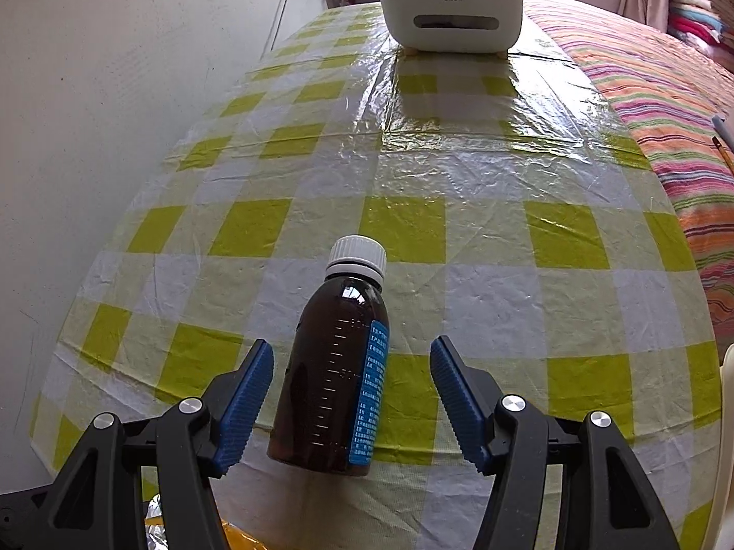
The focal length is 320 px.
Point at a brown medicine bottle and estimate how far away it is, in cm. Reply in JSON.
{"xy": [331, 375], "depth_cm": 11.8}
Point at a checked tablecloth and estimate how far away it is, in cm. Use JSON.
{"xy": [480, 231], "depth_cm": 19.1}
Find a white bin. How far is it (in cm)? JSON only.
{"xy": [449, 15], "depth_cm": 30.2}
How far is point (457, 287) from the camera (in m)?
0.172
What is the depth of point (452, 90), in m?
0.302
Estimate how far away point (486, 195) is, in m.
0.207
